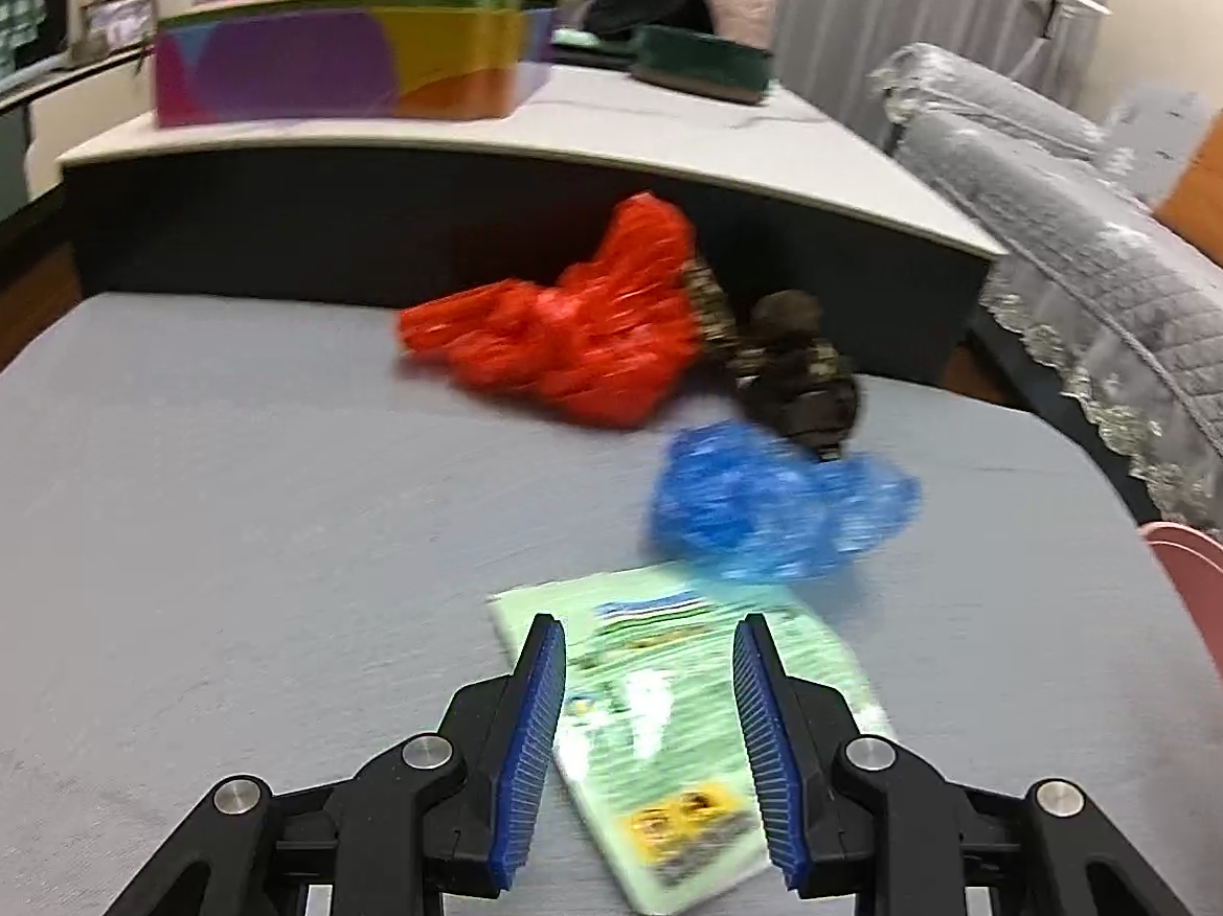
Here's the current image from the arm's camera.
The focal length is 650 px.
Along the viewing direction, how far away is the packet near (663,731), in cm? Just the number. 17.3
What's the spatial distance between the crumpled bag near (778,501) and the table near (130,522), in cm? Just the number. 25.7
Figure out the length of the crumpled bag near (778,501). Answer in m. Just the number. 0.084
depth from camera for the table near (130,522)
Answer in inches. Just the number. 7.6
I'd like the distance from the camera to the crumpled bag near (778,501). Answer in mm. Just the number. 231
